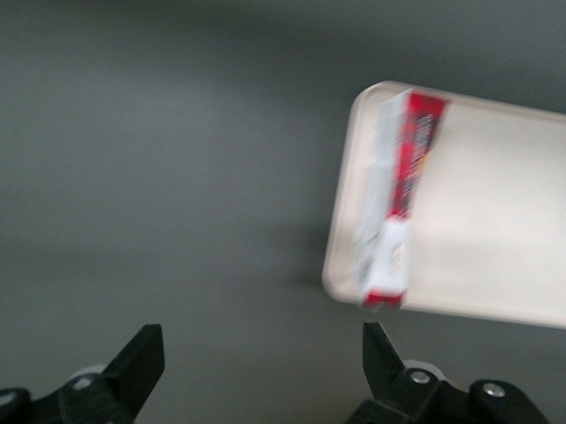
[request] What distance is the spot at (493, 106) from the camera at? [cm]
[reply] 41 centimetres
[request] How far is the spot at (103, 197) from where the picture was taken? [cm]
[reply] 41 centimetres
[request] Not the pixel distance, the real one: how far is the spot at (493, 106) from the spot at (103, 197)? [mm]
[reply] 481 millimetres
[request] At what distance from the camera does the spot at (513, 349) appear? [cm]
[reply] 46 centimetres
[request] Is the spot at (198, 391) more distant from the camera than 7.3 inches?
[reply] yes
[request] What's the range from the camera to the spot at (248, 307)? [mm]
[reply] 436 millimetres
